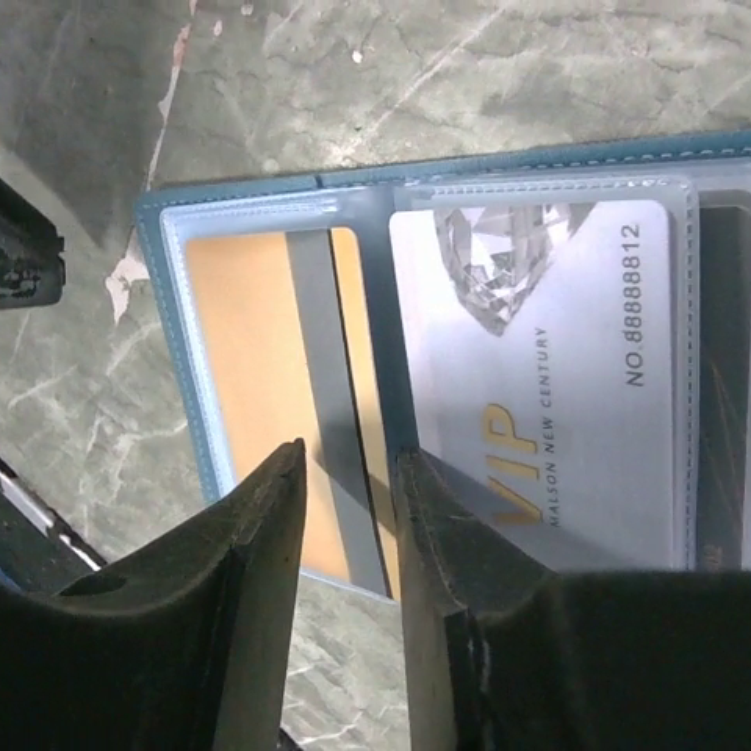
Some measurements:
left/right distance from the fingertips to the dark grey credit card at (728, 212)
Reply in plain English. That's 5.8 centimetres right.
left/right distance from the fingertips to the pale VIP card at (534, 282)
Reply in plain English. That's 3.3 centimetres right.
